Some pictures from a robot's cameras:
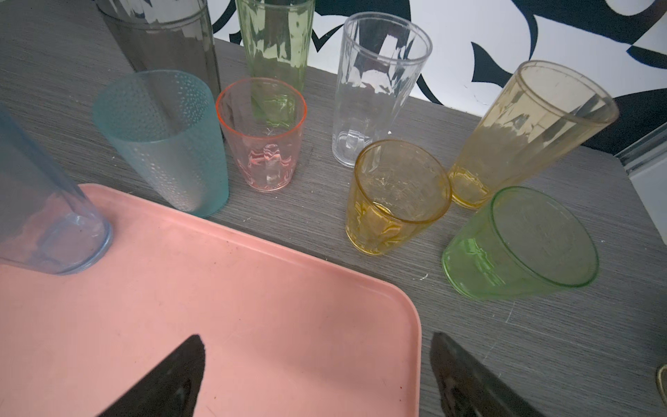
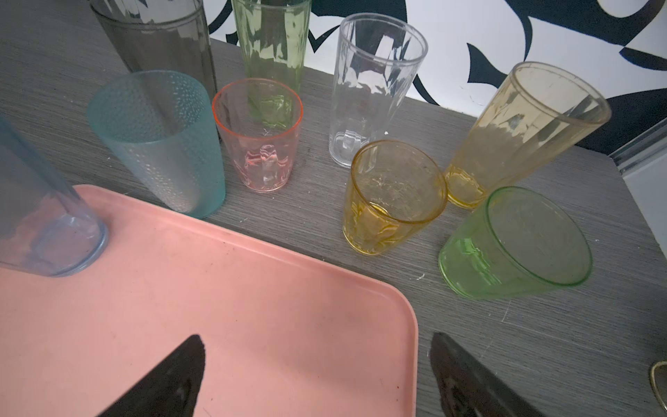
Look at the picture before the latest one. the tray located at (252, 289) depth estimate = 22.3 cm
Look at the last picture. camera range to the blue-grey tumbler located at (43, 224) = 17.1 cm
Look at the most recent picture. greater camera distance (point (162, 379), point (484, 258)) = point (484, 258)
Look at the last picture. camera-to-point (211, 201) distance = 24.3 cm
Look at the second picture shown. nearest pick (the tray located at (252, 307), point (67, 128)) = the tray located at (252, 307)
